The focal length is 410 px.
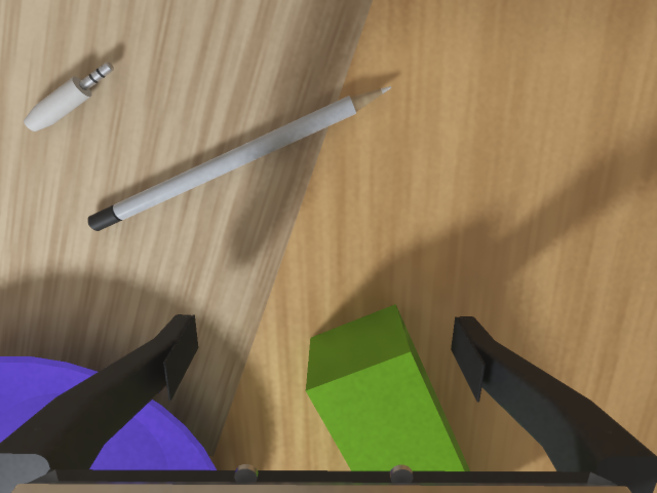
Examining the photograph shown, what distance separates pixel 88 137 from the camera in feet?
0.535

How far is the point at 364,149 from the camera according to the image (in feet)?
0.538

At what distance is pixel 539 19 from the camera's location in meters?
0.148

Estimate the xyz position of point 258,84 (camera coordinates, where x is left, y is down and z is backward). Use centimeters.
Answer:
(2.6, -6.1, -15.6)

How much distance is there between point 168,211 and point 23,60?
7.4cm

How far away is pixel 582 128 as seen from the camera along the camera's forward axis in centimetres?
16.1

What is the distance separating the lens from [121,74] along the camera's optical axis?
0.155 metres

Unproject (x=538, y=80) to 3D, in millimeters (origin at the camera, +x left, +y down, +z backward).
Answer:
(-79, -62, -155)

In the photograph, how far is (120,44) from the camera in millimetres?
152

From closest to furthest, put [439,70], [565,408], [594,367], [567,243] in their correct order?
[565,408] < [439,70] < [567,243] < [594,367]

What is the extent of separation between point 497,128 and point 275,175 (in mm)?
89

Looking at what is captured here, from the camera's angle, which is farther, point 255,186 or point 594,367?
point 594,367

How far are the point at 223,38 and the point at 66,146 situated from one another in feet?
0.250

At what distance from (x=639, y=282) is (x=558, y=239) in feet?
0.143

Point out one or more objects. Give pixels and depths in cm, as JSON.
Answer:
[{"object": "plug", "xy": [65, 99], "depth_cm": 15.1}, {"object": "pen", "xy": [233, 159], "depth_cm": 15.9}, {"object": "block", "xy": [380, 397], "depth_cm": 15.9}]

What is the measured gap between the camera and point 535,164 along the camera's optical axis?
165 mm

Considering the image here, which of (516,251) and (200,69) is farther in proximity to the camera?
(516,251)

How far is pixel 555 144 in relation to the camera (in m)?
0.163
